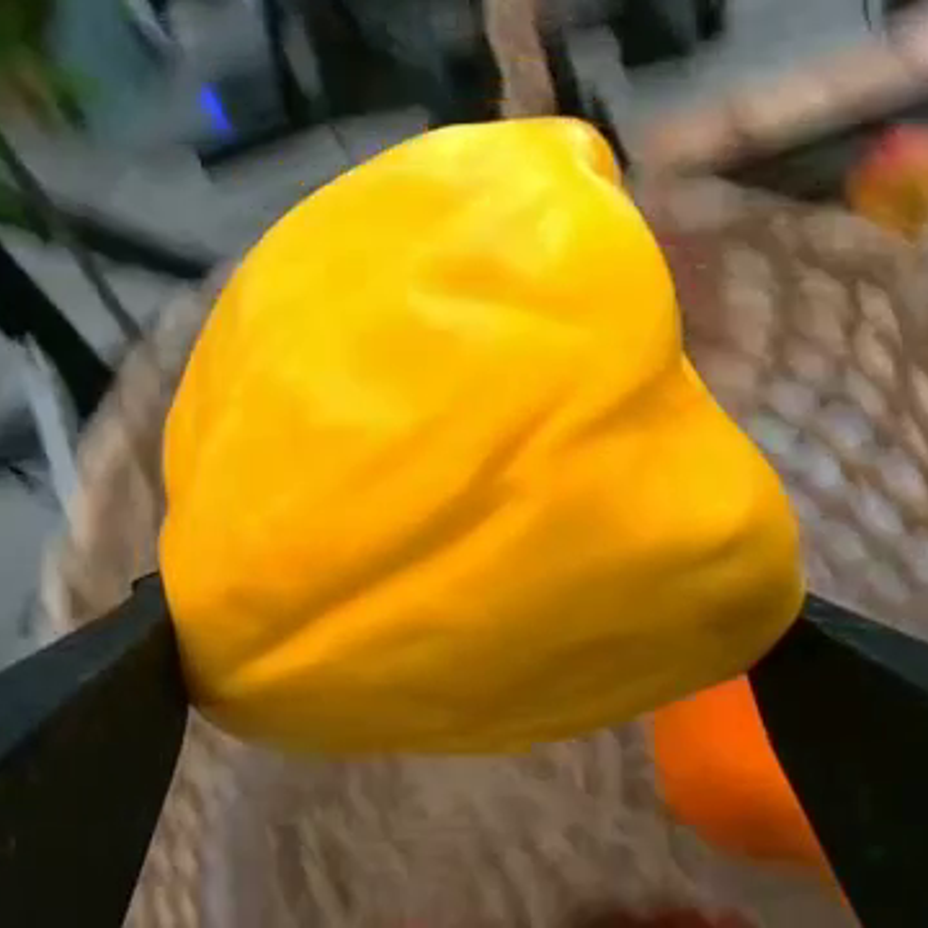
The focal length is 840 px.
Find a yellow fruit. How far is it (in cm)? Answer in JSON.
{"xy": [478, 532], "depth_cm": 8.7}
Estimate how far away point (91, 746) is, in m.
0.076
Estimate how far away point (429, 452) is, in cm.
8.6
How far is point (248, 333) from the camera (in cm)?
10.1
